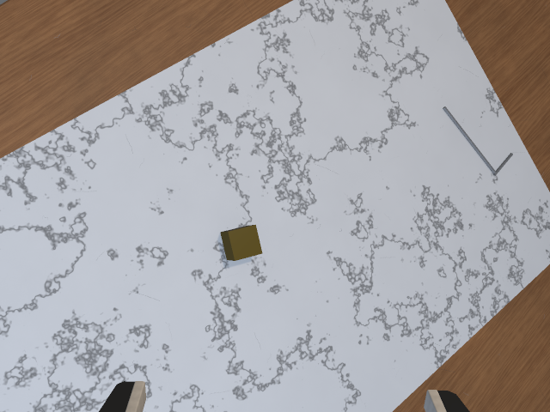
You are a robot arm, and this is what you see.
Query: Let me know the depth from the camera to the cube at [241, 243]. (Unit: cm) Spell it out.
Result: thirty-eight centimetres
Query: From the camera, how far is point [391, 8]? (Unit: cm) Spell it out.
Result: forty-seven centimetres
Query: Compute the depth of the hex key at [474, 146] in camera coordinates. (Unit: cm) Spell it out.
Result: forty-nine centimetres
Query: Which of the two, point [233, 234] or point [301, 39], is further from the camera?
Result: point [301, 39]
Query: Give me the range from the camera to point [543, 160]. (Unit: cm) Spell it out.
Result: fifty-three centimetres
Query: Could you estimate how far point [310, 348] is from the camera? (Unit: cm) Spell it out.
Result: forty-two centimetres
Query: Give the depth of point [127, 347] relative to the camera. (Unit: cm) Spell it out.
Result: thirty-seven centimetres
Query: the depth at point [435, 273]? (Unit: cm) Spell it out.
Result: forty-seven centimetres
